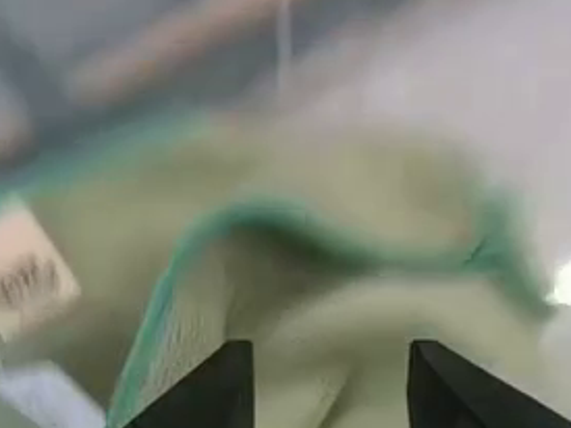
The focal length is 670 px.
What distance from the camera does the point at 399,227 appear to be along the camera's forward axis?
29.0cm

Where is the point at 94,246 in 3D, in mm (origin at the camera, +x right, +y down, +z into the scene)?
(-81, 14, 285)

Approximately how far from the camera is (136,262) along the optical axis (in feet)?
0.932

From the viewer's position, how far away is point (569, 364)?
28.6cm

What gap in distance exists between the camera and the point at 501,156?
29.7cm

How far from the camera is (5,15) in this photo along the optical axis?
29.6 centimetres

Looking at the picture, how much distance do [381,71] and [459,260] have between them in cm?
8.9

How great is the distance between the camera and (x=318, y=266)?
0.286m

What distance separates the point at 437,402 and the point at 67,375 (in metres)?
0.226

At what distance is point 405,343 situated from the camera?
0.282 meters

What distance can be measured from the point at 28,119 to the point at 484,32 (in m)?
0.203

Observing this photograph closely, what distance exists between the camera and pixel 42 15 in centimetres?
29.7

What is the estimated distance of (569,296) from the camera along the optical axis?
0.290m

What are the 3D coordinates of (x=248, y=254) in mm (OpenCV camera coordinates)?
(-16, 18, 285)

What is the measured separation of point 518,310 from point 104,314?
0.176m

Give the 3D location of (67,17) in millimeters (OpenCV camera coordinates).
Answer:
(-95, -85, 297)

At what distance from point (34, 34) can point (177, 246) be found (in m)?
0.112

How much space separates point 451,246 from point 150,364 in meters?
0.138
